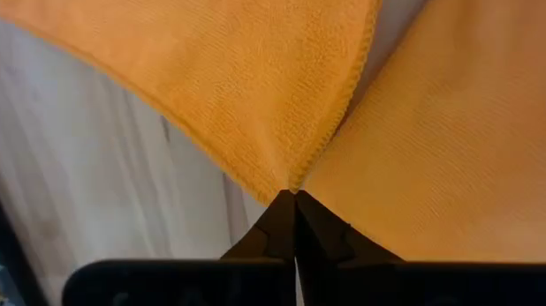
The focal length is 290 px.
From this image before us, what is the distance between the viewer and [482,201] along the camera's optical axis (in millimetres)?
129

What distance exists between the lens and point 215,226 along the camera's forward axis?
0.679ft

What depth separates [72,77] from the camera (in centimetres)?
19.7

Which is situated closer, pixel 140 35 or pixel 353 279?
pixel 353 279

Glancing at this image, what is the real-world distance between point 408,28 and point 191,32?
11.1cm

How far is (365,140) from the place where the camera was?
5.87 inches

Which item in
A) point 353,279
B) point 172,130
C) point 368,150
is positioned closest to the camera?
point 353,279

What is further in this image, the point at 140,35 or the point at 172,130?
the point at 172,130

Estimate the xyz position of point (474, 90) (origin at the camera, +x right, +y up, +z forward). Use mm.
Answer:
(86, 27, 121)

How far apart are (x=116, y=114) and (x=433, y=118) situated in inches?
7.66

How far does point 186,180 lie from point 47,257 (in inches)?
7.92

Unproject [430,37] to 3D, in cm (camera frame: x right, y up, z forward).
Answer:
(6.8, 5.0, 12.4)

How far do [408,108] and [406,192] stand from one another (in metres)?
0.044

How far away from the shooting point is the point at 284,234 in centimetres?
7.0

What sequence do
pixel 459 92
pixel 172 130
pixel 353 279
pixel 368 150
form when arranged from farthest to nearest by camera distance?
pixel 172 130 > pixel 368 150 > pixel 459 92 > pixel 353 279

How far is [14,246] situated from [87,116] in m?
0.181

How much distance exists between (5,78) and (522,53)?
1.034 ft

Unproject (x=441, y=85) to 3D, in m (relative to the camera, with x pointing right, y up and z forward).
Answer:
(0.075, 0.030, 0.127)

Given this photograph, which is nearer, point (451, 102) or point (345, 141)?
point (451, 102)

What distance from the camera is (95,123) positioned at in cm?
20.5

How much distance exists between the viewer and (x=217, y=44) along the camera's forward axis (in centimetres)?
15.5

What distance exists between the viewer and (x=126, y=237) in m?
0.237

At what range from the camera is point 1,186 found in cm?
25.9
